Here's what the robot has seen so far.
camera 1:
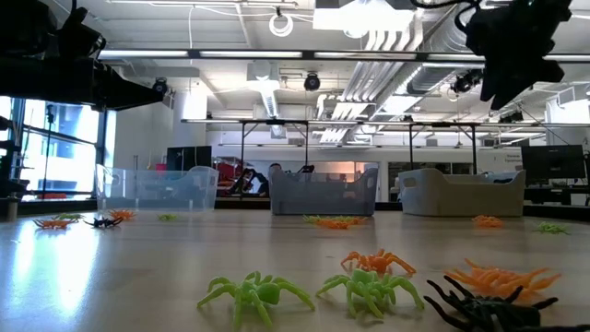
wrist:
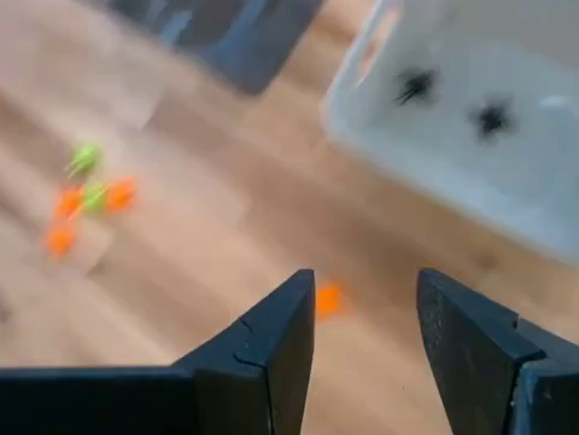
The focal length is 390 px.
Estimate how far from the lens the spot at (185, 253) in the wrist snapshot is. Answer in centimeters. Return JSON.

{"result_cm": 32}

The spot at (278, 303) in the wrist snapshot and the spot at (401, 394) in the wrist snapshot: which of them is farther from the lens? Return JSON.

{"result": "spot at (401, 394) in the wrist snapshot"}

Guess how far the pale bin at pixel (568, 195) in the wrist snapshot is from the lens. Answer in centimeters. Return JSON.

{"result_cm": 24}

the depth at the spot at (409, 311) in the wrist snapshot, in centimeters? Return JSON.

{"result_cm": 26}

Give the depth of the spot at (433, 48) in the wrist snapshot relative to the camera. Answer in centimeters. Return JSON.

{"result_cm": 28}

